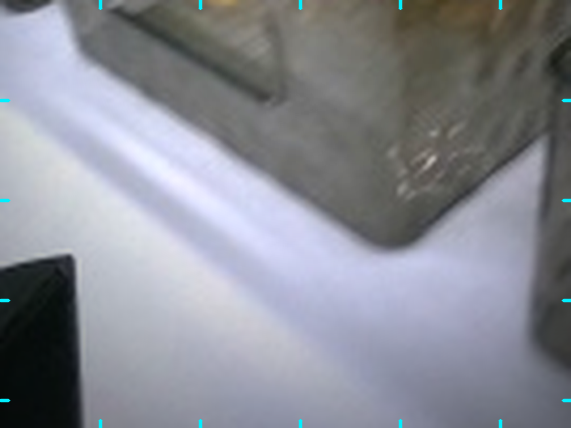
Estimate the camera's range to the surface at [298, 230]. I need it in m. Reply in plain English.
Close to 0.245 m.
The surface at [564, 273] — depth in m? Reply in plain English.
I'd estimate 0.187 m.
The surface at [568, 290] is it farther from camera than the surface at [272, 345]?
no
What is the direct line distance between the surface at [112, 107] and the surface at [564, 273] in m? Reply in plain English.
Close to 0.161 m.
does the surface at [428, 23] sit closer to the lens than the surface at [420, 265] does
yes
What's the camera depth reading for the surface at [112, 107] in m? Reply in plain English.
0.294 m.
